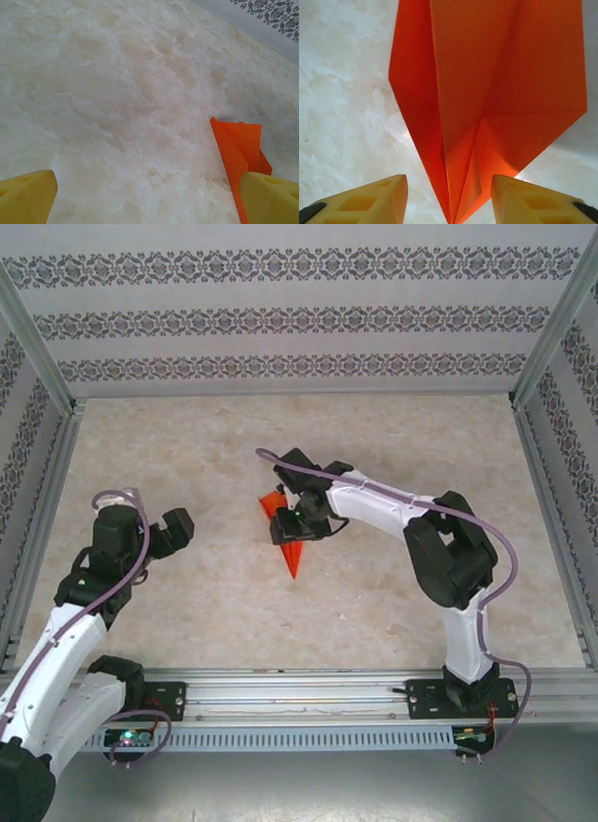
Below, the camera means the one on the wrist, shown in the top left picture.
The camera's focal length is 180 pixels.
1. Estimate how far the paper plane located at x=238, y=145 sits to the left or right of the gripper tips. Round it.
Right by 15cm.
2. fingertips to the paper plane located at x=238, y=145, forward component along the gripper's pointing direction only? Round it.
Approximately 18cm.
